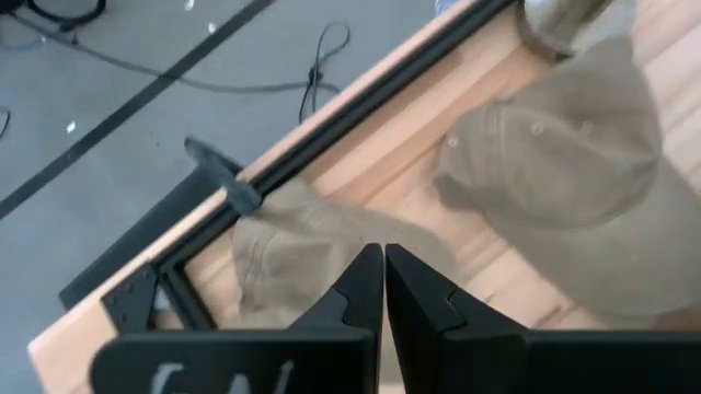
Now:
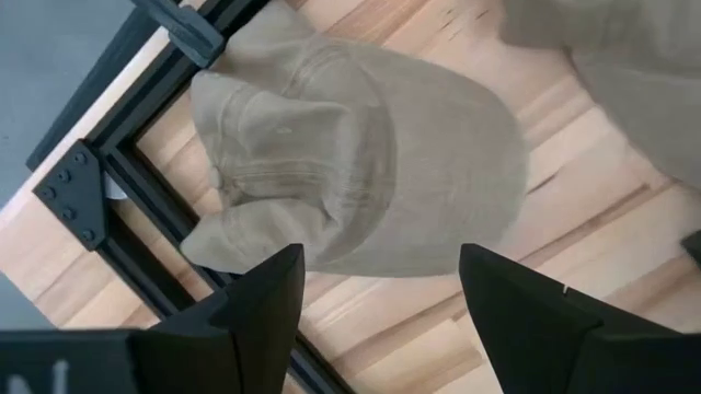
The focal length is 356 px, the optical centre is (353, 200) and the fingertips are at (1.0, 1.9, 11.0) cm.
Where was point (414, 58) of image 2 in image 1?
[385, 215]
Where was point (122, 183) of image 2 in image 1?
[170, 294]
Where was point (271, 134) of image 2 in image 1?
[284, 259]
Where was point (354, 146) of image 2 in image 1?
[338, 269]
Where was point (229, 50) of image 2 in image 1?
[263, 206]
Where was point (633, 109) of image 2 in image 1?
[533, 251]
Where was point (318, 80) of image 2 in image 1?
[319, 226]
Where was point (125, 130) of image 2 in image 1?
[181, 256]
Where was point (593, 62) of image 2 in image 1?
[501, 220]
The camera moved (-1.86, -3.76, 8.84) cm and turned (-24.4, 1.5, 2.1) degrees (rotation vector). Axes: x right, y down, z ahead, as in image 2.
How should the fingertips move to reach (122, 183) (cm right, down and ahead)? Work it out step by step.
Match in image 1: (170, 294)
Lens distortion: small
Without the rotation = (170, 294) rotated by (24.4, -1.5, -2.1) degrees = (163, 147)
Disparity in x = 163 - 122 = 41 px
Pixels from centre = 163 - 353 = -190 px
Depth = (focal length * move right - pixels from centre * move ahead) / disparity = (356 * (-1.86) - (-190) * 8.84) / 41 = (-662.16 - (-1679.6)) / 41 = 1017.44 / 41 = 24.8 cm
Right of the camera ~ -16.3 cm
Down from the camera ~ -1.2 cm
Offset = (right, down, depth) - fingertips = (-16.3, -1.2, 24.8) - (1.0, 1.9, 11.0) = (-17.3, -3.1, 13.8) cm
Between the fingers? no
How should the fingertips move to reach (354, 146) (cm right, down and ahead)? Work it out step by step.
Match in image 1: (338, 269)
Lens distortion: small
Without the rotation = (338, 269) rotated by (24.4, -1.5, -2.1) degrees = (328, 116)
Disparity in y = 116 - 146 = -30 px
Pixels from centre = 116 - 200 = -84 px
Depth = (focal length * move down - pixels from centre * move ahead) / disparity = (356 * (-3.76) - (-84) * 8.84) / (-30) = (-1338.56 - (-742.56)) / (-30) = -596 / (-30) = 19.9 cm
Right of the camera = (x - centre x) * depth / focal length = (354 - 353) * 19.9 / 356 = 0.1 cm
Down from the camera = (y - centre y) * depth / focal length = (146 - 200) * 19.9 / 356 = -3.0 cm
Offset = (right, down, depth) - fingertips = (0.1, -3.0, 19.9) - (1.0, 1.9, 11.0) = (-0.9, -4.9, 8.9) cm
Between the fingers? no
